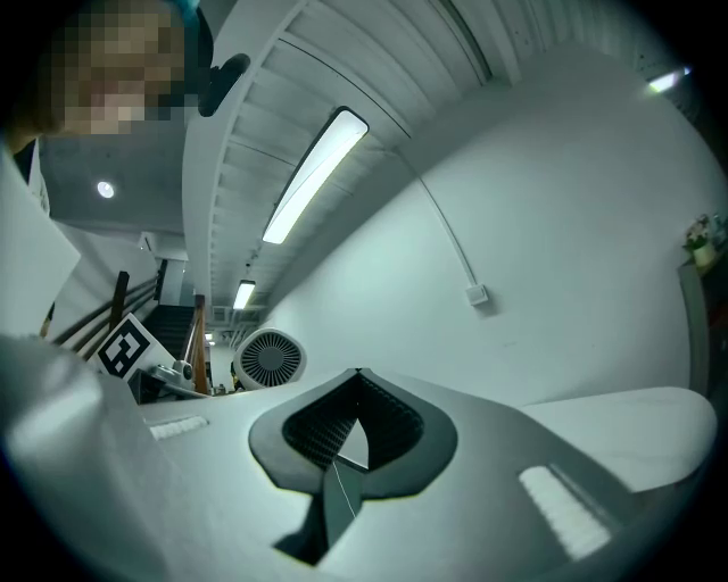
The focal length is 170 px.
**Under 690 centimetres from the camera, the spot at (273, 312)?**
yes

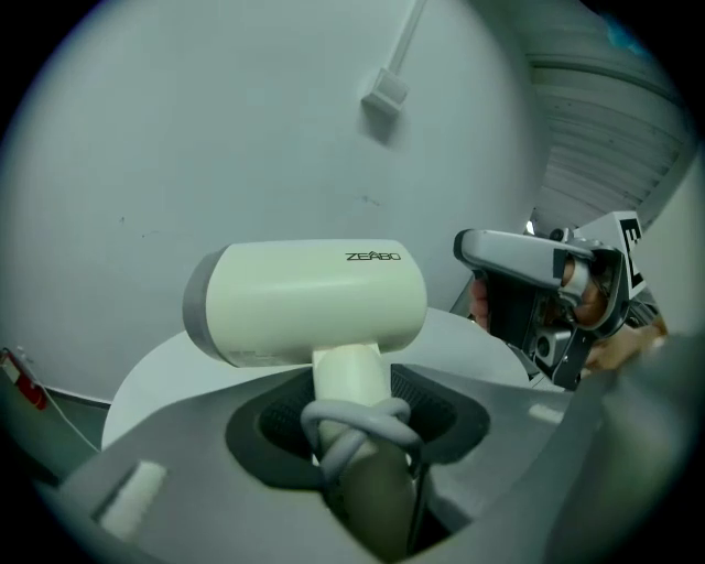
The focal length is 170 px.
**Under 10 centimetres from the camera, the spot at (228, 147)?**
no

